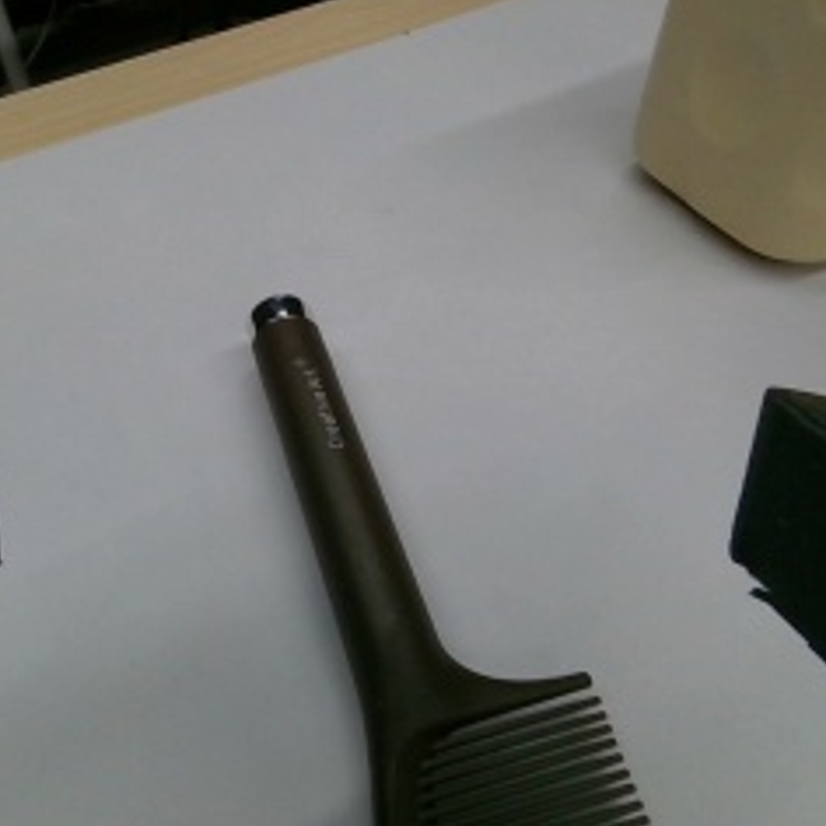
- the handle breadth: 17 mm.
